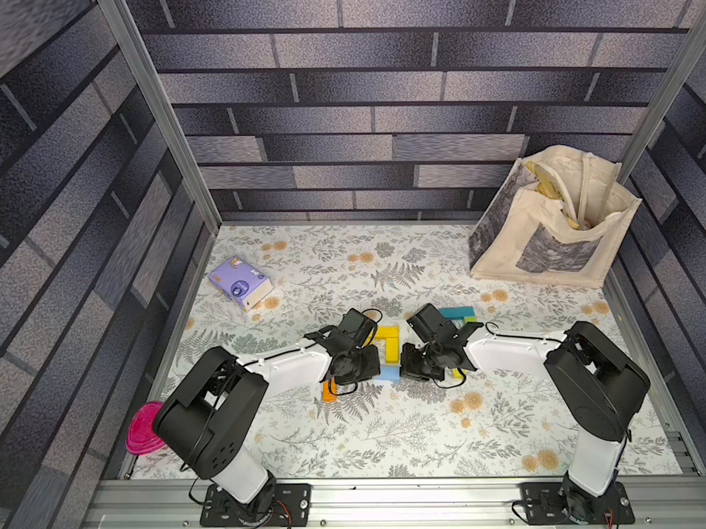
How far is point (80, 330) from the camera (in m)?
0.722
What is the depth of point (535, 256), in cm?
97.0
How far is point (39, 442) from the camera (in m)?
0.635
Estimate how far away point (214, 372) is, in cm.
48.3
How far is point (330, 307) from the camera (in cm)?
104.5
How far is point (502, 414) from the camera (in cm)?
86.8
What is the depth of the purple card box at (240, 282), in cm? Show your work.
Actual size ≈ 10.0 cm
Edge pixels: (226, 296), (254, 268)
Size in the image = √((254 - 226)² + (296 - 268)²) = 40 px
Focal length ≈ 400 px
Distance from the camera = focal length × actual size / size in the image = 400 × 10.0 / 40 = 100.0 cm
